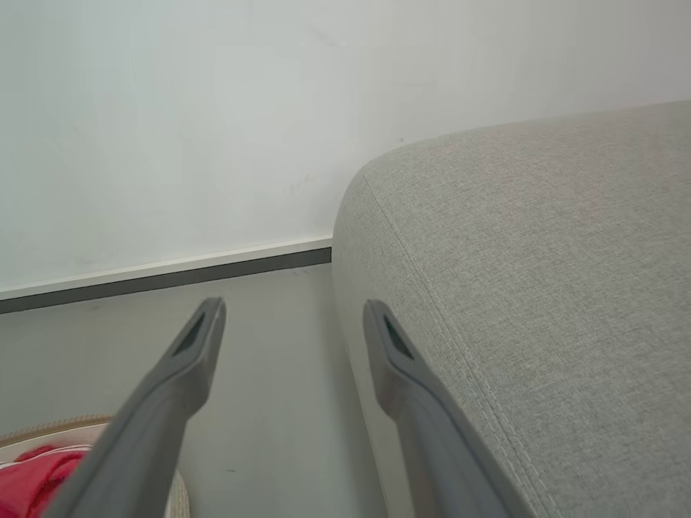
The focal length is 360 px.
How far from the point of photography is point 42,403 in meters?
0.52

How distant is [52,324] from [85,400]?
0.26 meters

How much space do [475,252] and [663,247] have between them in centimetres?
10.1

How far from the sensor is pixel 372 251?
0.33 meters

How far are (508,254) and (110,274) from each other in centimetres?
75.4

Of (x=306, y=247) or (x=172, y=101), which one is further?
(x=306, y=247)

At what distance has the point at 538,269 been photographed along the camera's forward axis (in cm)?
22.7

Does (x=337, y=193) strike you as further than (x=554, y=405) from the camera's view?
Yes

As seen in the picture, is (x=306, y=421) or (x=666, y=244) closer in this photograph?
(x=666, y=244)

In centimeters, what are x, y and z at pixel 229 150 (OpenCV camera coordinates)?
(-20.3, -18.9, 60.6)

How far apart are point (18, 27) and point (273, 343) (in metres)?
0.61

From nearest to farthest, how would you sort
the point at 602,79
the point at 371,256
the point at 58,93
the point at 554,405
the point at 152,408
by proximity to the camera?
the point at 152,408
the point at 554,405
the point at 371,256
the point at 58,93
the point at 602,79

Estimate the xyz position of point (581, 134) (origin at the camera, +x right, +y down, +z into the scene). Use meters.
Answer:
(0.212, -0.111, 0.347)

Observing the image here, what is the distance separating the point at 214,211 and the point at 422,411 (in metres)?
0.67

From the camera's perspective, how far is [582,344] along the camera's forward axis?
0.608ft

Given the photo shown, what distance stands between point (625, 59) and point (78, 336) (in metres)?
1.13

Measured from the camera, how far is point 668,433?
0.15 m

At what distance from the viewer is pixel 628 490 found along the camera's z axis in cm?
13.9

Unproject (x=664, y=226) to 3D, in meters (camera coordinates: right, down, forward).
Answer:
(0.192, -0.019, 0.231)

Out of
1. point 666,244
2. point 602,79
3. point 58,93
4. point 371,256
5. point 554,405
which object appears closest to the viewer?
point 554,405

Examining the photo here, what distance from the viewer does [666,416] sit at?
0.15 metres

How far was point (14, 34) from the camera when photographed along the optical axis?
0.45m

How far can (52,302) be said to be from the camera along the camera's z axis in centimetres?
70.5
